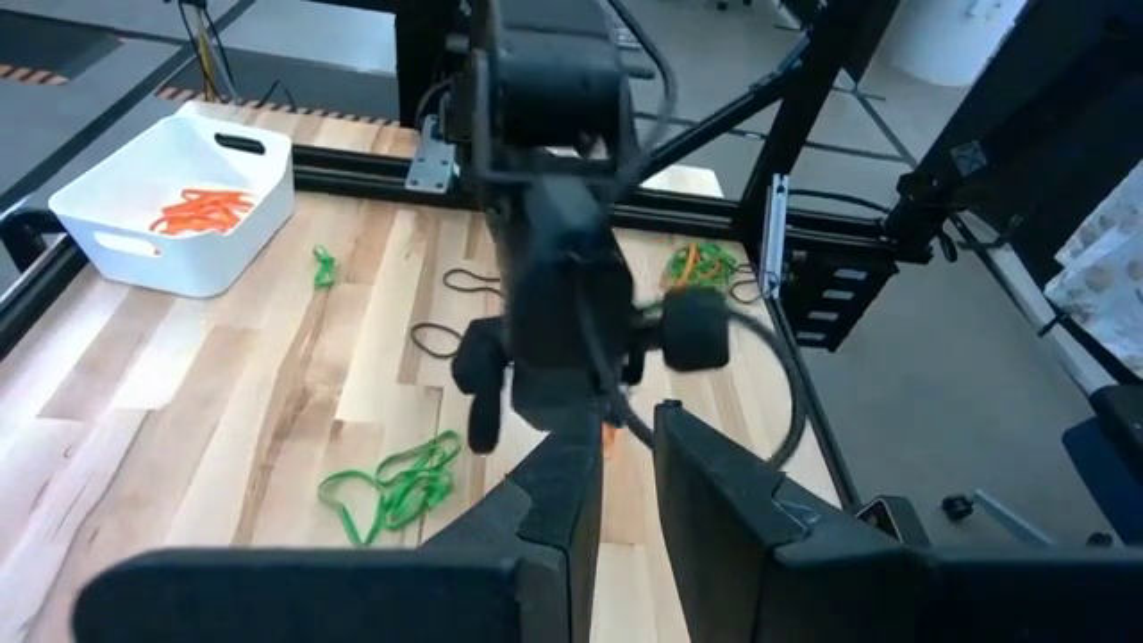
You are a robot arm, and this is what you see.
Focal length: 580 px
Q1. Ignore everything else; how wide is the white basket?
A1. 22.4 cm

